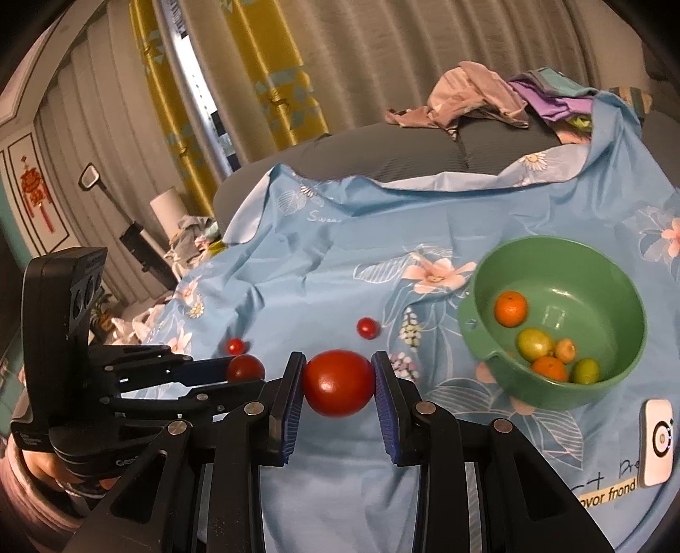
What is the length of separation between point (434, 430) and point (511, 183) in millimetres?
578

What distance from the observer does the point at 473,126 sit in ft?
1.570

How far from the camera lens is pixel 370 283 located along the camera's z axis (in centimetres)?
38.6

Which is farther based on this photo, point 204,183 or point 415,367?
point 204,183

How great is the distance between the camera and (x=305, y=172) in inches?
24.31

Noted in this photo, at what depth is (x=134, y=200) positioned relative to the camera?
1.195 meters

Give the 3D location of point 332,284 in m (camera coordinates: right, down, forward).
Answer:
(-0.010, -0.011, 0.407)

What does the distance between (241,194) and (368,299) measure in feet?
1.863

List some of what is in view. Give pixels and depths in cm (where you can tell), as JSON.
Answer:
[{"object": "larger red tomato", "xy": [339, 382], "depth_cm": 9.9}, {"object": "green bowl", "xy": [565, 390]}]

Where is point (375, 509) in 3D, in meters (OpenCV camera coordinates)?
(0.029, 0.174, 0.154)

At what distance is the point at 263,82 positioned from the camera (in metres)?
0.790

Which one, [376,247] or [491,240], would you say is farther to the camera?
[376,247]

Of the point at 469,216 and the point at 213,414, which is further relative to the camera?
the point at 469,216

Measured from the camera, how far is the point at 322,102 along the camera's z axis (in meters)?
0.869

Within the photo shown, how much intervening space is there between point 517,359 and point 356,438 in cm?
18.1

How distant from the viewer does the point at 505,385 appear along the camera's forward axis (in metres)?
0.192

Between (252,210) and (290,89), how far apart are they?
60.3cm

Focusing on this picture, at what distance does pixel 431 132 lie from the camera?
0.523 meters
